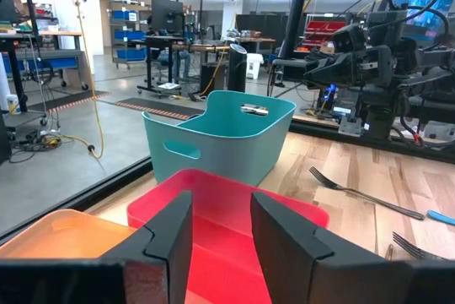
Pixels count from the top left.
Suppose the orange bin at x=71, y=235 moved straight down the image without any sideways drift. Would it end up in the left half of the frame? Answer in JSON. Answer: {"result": "yes"}
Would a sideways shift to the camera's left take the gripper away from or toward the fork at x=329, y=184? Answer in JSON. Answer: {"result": "away from"}
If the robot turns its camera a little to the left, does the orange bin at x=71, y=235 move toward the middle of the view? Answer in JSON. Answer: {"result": "yes"}
